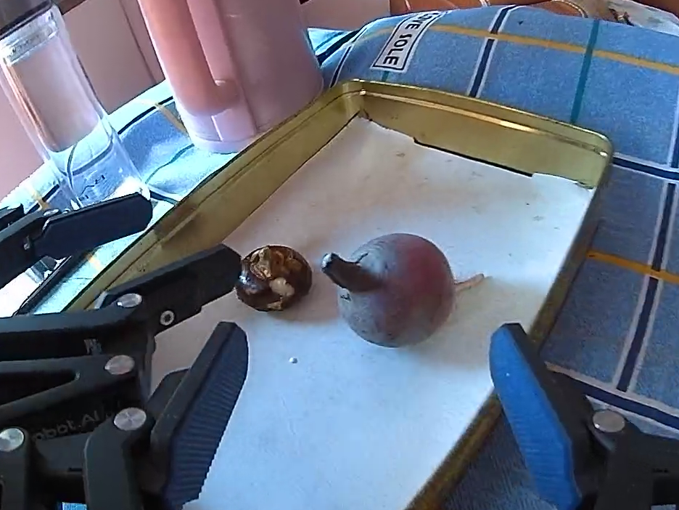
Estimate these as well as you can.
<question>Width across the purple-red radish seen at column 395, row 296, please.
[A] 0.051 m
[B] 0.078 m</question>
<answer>[A] 0.051 m</answer>
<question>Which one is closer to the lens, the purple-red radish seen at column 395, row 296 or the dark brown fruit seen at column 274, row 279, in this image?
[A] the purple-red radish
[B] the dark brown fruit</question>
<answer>[A] the purple-red radish</answer>
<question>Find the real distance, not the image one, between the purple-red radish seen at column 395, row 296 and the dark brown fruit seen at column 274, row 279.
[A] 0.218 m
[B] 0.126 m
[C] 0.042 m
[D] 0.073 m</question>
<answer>[D] 0.073 m</answer>
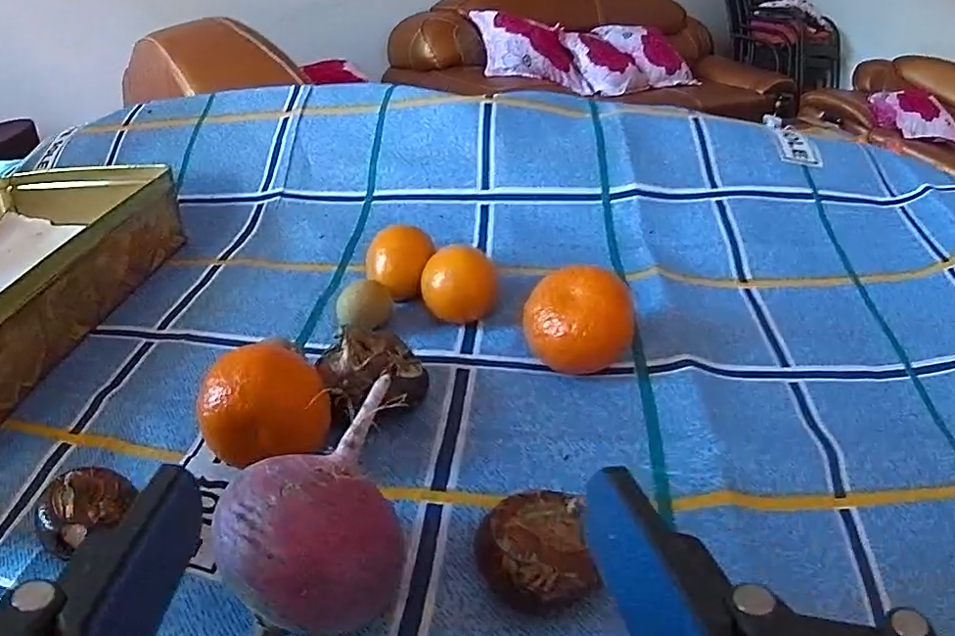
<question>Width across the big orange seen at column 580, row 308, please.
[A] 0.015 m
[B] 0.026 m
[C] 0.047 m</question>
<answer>[C] 0.047 m</answer>
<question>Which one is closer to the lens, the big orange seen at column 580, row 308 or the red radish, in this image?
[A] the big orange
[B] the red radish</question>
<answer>[B] the red radish</answer>
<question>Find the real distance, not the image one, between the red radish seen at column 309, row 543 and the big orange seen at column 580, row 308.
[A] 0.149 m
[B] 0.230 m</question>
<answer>[A] 0.149 m</answer>
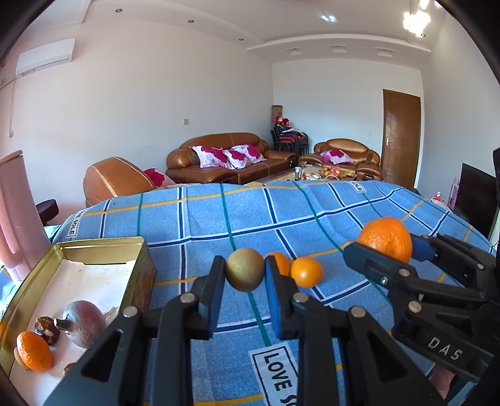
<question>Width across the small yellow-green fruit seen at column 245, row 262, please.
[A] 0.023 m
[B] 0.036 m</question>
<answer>[A] 0.023 m</answer>
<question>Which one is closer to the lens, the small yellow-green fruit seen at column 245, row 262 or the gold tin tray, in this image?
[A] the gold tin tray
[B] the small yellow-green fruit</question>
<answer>[B] the small yellow-green fruit</answer>
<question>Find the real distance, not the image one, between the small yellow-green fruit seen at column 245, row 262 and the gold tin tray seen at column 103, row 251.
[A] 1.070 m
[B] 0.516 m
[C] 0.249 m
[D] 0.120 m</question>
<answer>[C] 0.249 m</answer>
